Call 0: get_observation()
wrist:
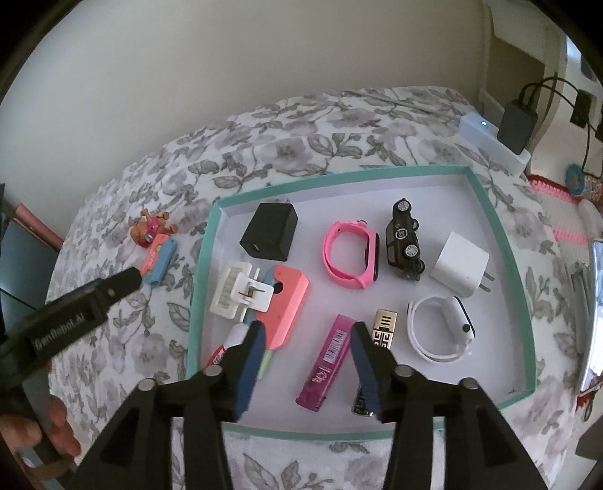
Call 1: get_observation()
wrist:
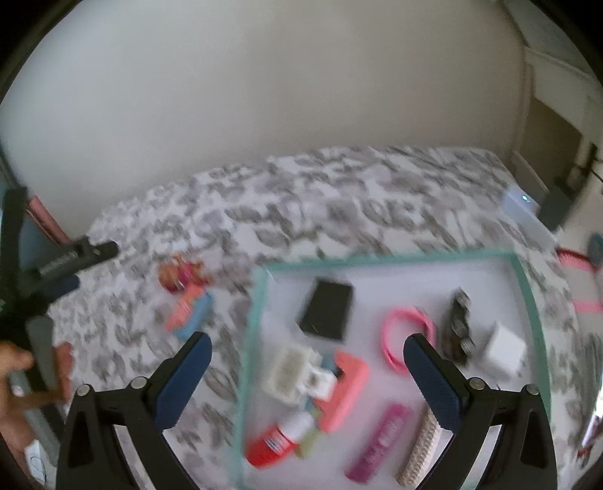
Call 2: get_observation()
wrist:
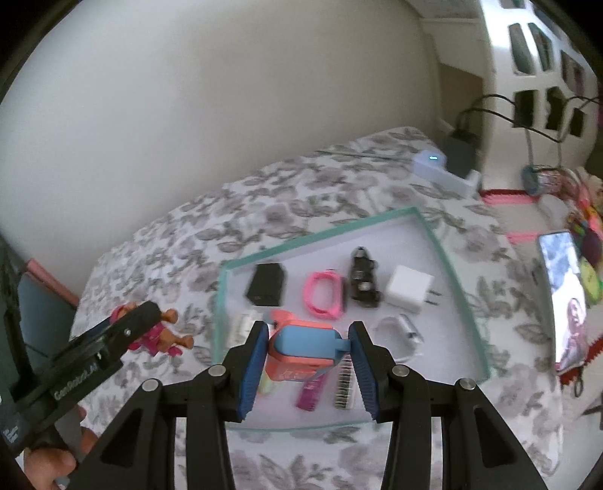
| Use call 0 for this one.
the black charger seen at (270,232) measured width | 45 millimetres. |
